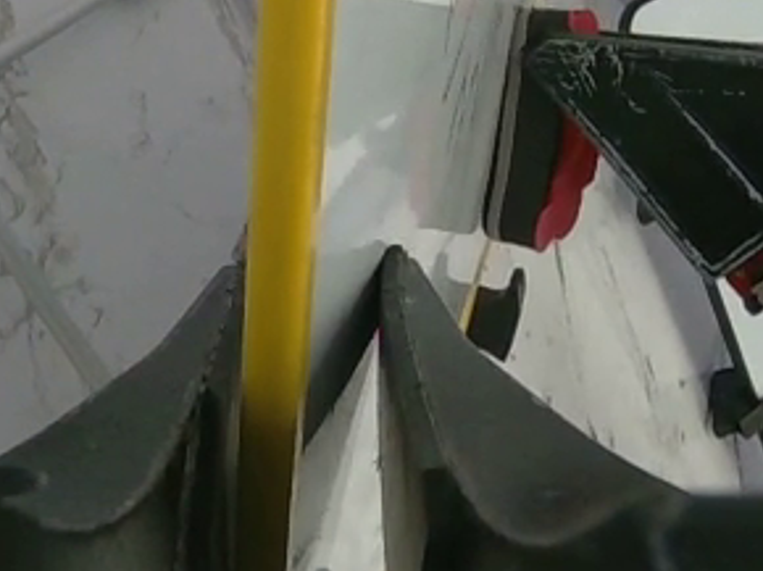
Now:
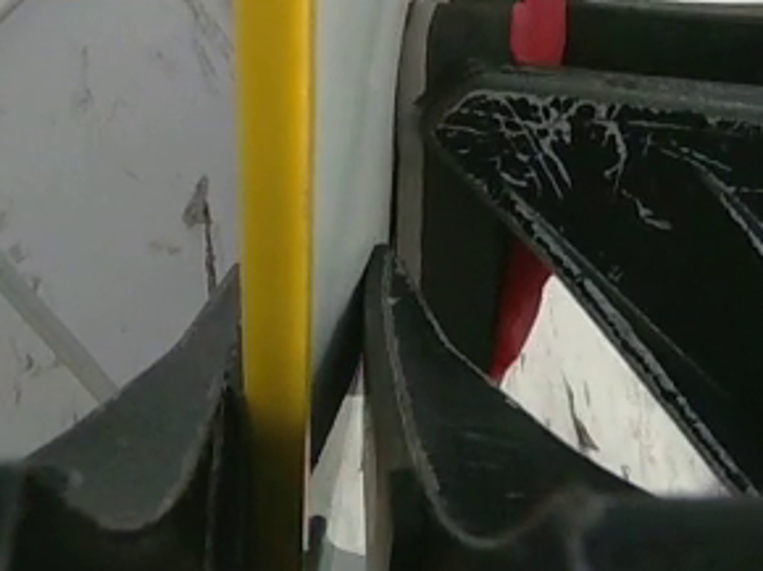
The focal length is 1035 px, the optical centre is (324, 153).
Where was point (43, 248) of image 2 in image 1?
[106, 281]
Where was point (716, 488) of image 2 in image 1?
on the gripper
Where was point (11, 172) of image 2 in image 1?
[78, 209]
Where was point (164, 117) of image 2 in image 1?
[215, 159]
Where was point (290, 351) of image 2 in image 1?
moved
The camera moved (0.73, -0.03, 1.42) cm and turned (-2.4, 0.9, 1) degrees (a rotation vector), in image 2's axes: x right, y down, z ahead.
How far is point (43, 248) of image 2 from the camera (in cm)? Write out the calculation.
Same point in image 1: (106, 281)
Lens distortion: small
With the camera's turn undone = (106, 281) rotated by (2.4, -0.9, -1) degrees = (92, 241)
Shift in x = 92 - 43 = 49 px
Pixels from centre = 92 - 324 = -232 px
Depth = (focal length · move right - pixels from centre · move ahead) / shift = (1035 · 0.73 - (-232) · 1.42) / 49 = (755.55 - (-329.44)) / 49 = 1084.99 / 49 = 22.1 cm
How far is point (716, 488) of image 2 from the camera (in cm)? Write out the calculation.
Same point in image 1: it moves with the camera, so can't triangulate
Depth by eye ≈ 3.4 cm
